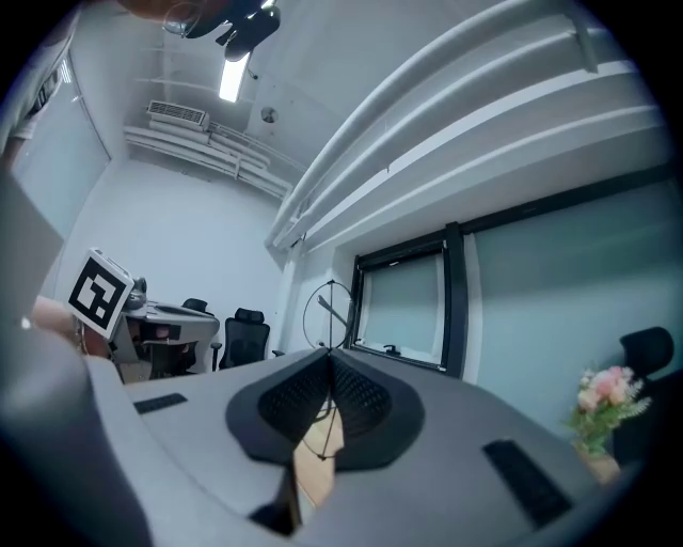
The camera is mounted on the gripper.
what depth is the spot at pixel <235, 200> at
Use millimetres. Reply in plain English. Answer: Looking through the camera, the spot at pixel <235, 200> is about 2048 millimetres away.
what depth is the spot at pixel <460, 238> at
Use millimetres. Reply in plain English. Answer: Looking through the camera, the spot at pixel <460, 238> is about 822 millimetres away.
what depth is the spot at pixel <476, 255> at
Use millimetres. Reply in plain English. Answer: Looking through the camera, the spot at pixel <476, 255> is about 780 millimetres away.
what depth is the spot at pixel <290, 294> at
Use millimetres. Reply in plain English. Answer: Looking through the camera, the spot at pixel <290, 294> is about 1873 millimetres away.
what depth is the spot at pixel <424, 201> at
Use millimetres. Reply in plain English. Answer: Looking through the camera, the spot at pixel <424, 201> is about 803 millimetres away.
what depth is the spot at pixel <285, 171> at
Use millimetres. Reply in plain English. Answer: Looking through the camera, the spot at pixel <285, 171> is about 2391 millimetres away.
